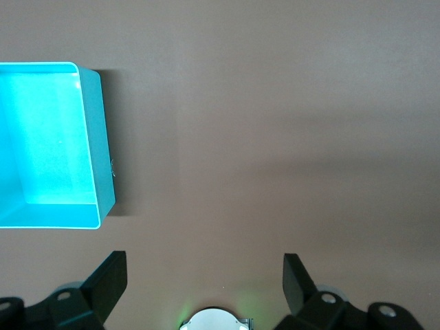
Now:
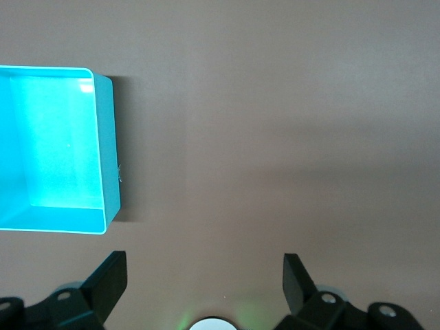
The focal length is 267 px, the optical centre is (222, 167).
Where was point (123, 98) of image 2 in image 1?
[112, 92]
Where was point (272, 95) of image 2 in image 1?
[262, 83]
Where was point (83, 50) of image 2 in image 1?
[69, 44]
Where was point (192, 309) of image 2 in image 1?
[192, 300]
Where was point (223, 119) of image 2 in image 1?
[213, 109]
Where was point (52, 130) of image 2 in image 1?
[43, 127]
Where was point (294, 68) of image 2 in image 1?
[284, 54]
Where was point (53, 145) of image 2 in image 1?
[45, 142]
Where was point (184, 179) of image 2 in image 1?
[177, 171]
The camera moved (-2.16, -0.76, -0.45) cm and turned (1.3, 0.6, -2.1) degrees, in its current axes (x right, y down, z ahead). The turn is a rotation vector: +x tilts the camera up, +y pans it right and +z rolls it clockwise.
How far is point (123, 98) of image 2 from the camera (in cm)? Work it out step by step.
Match in image 1: (112, 92)
Lens distortion: small
Without the rotation = (112, 92) rotated by (-1.3, -0.6, 2.1) degrees = (112, 94)
Disparity in x = 112 - 123 = -11 px
Pixels from centre = 112 - 222 = -110 px
Depth = (focal length * move right - pixels from centre * move ahead) / disparity = (267 * (-2.16) - (-110) * (-0.45)) / (-11) = (-576.72 - 49.5) / (-11) = -626.22 / (-11) = 56.9 cm
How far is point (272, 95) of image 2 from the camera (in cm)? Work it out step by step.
Match in image 1: (262, 83)
Lens distortion: small
Without the rotation = (262, 83) rotated by (-1.3, -0.6, 2.1) degrees = (262, 91)
Disparity in x = 262 - 272 = -10 px
Pixels from centre = 262 - 222 = 40 px
Depth = (focal length * move right - pixels from centre * move ahead) / disparity = (267 * (-2.16) - 40 * (-0.45)) / (-10) = (-576.72 - (-18)) / (-10) = -558.72 / (-10) = 55.9 cm
